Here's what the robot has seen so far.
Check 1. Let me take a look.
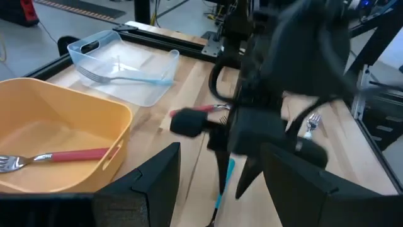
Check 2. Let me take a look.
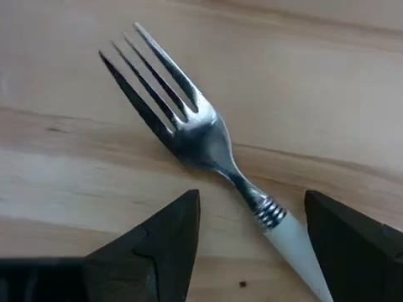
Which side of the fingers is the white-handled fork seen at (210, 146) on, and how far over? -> For the white-handled fork seen at (210, 146): 17 mm to the left.
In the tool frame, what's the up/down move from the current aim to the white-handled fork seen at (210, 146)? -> Approximately 21 mm up.
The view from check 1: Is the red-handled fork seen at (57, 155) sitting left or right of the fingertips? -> Left, judging by the image.
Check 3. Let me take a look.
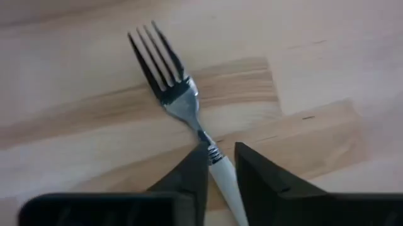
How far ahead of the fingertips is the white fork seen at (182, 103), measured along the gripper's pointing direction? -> Around 18 mm to go.
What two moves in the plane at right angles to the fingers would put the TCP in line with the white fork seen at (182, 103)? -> It needs 22 mm to the left and 20 mm up.
